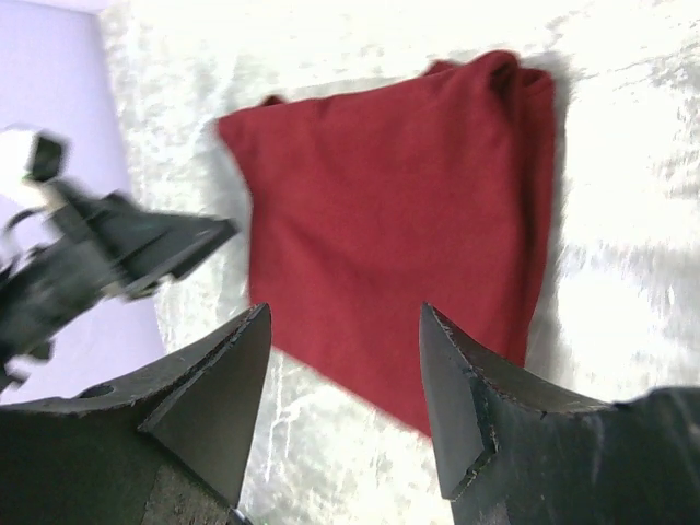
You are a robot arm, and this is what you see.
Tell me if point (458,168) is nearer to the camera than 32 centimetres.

Yes

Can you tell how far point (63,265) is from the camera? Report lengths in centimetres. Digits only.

33

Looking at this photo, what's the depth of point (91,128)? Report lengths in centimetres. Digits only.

64

